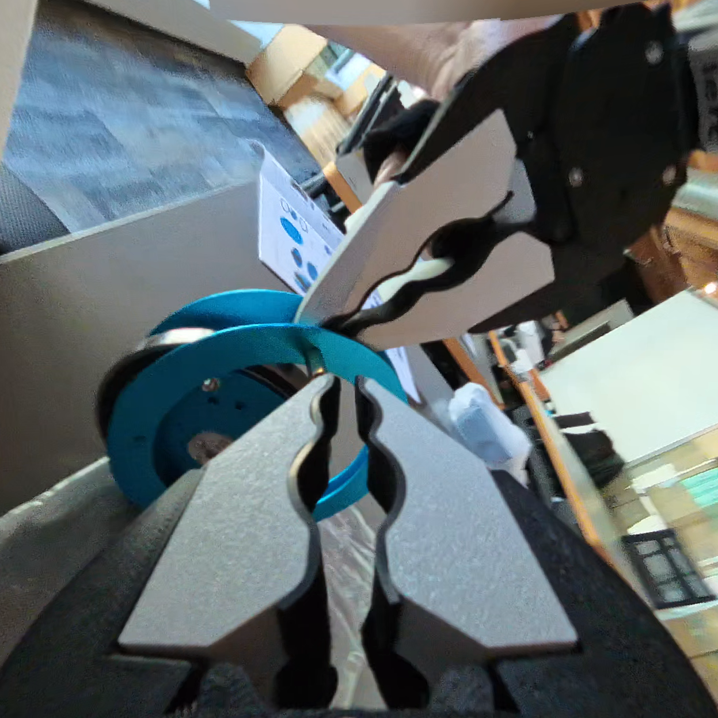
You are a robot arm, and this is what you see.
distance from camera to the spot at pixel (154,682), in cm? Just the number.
5.3
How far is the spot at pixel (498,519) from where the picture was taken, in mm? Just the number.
80
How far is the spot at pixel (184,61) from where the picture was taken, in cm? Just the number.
330.2
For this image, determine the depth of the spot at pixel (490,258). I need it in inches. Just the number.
6.9
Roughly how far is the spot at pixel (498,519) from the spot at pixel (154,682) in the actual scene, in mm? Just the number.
59
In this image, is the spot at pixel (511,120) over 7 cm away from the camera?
yes
